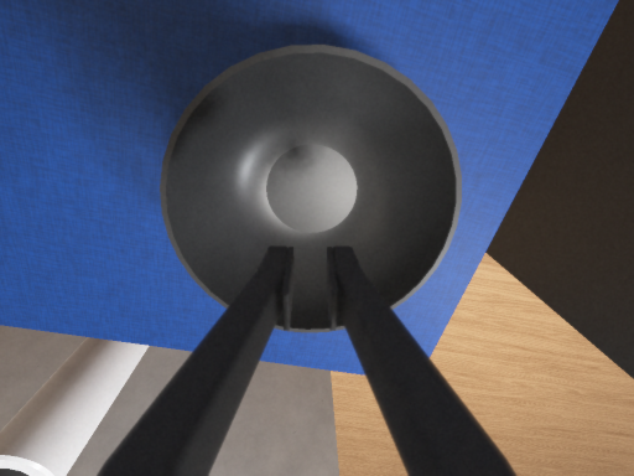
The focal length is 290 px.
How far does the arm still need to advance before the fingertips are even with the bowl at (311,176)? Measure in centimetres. 9.6
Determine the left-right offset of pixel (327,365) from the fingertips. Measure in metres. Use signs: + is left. -0.015
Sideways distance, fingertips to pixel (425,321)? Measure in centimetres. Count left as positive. -10.5
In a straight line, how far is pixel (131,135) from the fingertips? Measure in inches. 6.3
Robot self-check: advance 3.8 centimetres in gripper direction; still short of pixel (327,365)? Yes.
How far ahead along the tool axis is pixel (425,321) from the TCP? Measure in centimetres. 9.5
